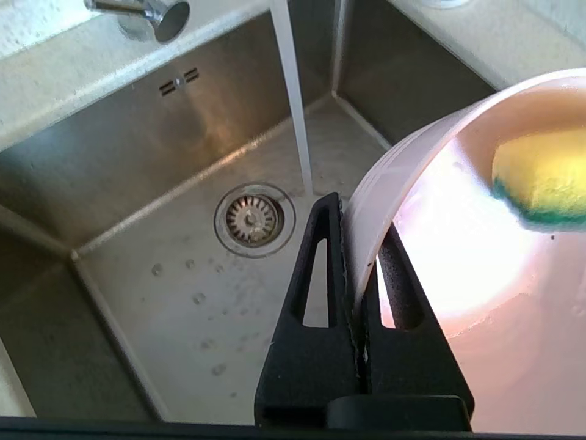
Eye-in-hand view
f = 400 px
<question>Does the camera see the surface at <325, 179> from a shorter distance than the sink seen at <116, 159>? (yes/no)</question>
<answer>No.</answer>
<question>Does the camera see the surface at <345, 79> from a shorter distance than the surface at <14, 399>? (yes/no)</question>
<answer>No.</answer>
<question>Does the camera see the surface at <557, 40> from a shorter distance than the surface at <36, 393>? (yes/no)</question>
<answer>No.</answer>
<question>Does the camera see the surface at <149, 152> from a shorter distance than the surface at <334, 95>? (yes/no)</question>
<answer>Yes.</answer>
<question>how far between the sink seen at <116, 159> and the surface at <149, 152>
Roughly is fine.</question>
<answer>The real-world distance between the sink seen at <116, 159> and the surface at <149, 152> is approximately 4 cm.</answer>
